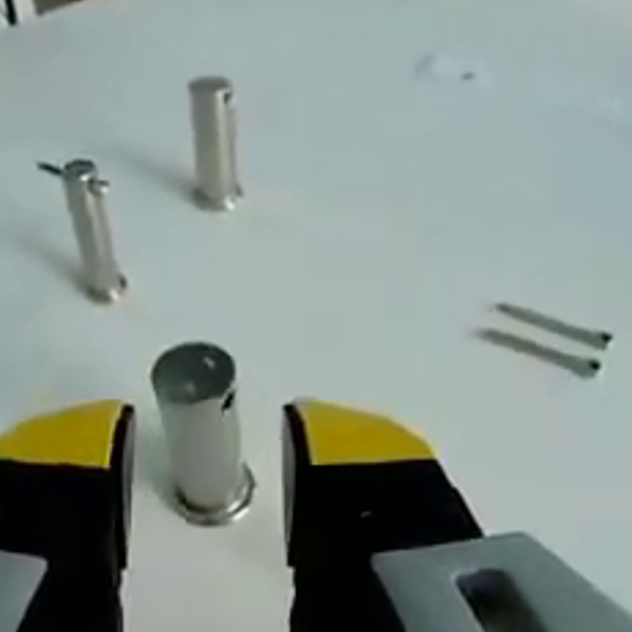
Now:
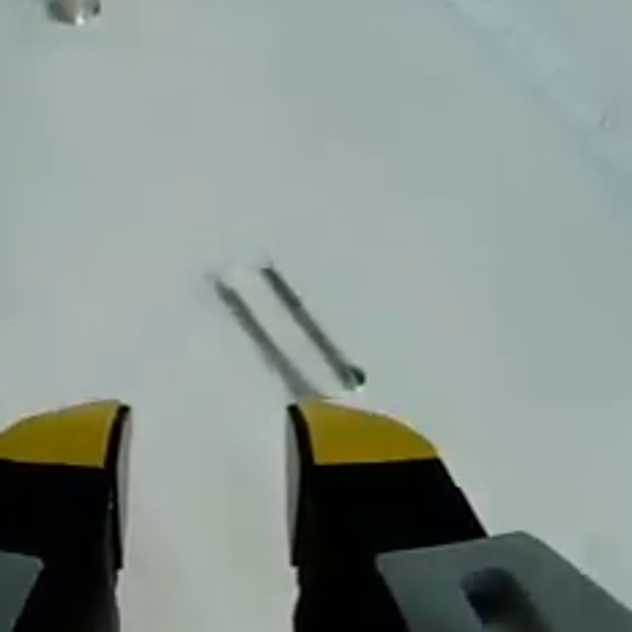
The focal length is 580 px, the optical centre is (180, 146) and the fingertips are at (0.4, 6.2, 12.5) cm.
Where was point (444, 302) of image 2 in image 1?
[621, 268]
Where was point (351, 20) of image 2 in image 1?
[422, 124]
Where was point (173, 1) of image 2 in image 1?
[289, 163]
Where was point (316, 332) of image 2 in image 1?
[561, 328]
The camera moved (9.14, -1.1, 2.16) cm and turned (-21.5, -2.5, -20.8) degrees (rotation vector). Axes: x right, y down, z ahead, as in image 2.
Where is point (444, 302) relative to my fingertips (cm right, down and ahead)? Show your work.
Match in image 1: (621, 268)
Lens distortion: too large to triangulate
Depth ≈ 19.5 cm
Right of the camera ≈ 9.8 cm
Down from the camera ≈ 5.8 cm
From the fingertips = (right, down, depth) - fingertips = (9.8, 5.8, 19.5) - (0.4, 6.2, 12.5) = (9.4, -0.4, 7.0) cm
Would closing now pinch that exact spot? no
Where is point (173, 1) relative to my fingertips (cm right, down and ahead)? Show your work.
Match in image 1: (289, 163)
Lens distortion: small
Corrected for the turn = (289, 163) rotated by (21.5, 2.5, 20.8) degrees = (348, -13)
Shift in x = 348 - 173 = 175 px
Pixels from centre = 348 - 180 = 168 px
Depth = (focal length * move right - pixels from centre * move ahead) / shift = (580 * 9.14 - 168 * 2.16) / 175 = (5301.2 - 362.88) / 175 = 4938.32 / 175 = 28.2 cm
Right of the camera ≈ -0.4 cm
Down from the camera ≈ -7.2 cm
From the fingertips = (right, down, depth) - fingertips = (-0.4, -7.2, 28.2) - (0.4, 6.2, 12.5) = (-0.8, -13.4, 15.7) cm
Would closing now pinch that exact spot? no
